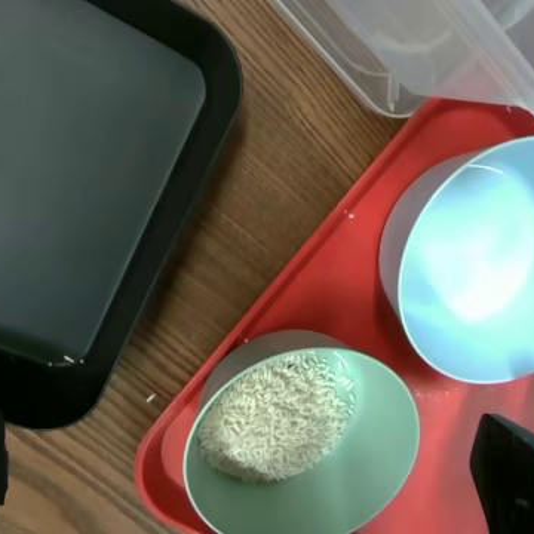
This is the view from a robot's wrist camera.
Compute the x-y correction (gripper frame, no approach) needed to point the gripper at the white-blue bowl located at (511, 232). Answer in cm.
14.8 cm to the right and 2.6 cm down
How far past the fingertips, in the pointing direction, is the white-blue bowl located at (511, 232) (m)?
0.176 m
